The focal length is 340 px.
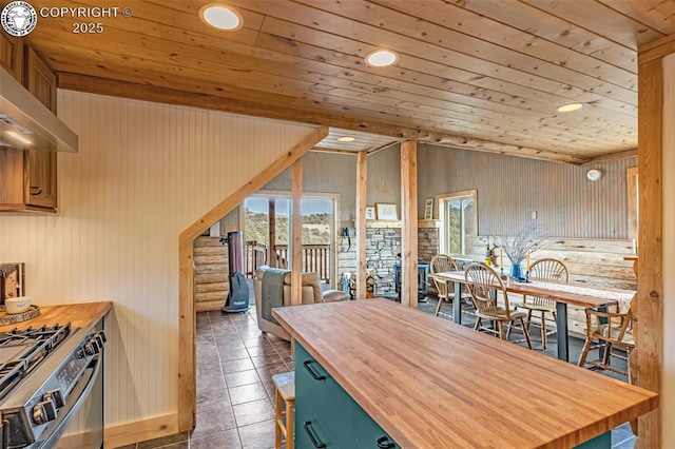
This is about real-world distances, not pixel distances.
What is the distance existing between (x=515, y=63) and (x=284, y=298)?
325cm

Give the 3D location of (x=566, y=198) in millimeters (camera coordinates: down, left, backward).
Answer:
(-366, -3249, -4883)

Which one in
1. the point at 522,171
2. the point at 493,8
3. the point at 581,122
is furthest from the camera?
the point at 522,171

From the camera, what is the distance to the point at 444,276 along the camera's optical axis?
4.73 meters

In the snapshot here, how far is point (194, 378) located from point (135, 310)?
2.07ft

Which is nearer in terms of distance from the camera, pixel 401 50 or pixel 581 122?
pixel 401 50

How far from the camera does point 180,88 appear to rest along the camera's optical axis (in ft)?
7.29

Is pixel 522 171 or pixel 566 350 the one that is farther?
pixel 522 171

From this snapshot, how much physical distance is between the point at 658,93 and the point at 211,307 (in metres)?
5.97

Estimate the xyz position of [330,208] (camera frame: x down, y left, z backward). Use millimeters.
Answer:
(-340, 142, -7164)

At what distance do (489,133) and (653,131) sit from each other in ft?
5.96

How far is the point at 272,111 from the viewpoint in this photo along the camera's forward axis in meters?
2.55

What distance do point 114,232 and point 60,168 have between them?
18.7 inches

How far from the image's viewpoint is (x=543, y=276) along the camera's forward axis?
489 centimetres

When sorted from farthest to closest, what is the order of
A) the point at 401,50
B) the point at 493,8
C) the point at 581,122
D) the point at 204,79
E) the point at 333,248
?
the point at 333,248
the point at 581,122
the point at 204,79
the point at 401,50
the point at 493,8

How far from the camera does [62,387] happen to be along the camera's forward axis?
4.05 feet

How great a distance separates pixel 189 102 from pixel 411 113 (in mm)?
1657

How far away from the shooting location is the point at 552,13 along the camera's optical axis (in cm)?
144

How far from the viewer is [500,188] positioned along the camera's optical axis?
19.4 ft

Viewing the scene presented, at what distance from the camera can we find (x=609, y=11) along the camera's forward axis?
4.73 feet

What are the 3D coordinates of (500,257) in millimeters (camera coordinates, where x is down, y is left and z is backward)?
(560, -2746, -5809)

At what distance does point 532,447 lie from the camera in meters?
0.72

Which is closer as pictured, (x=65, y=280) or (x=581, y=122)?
(x=65, y=280)
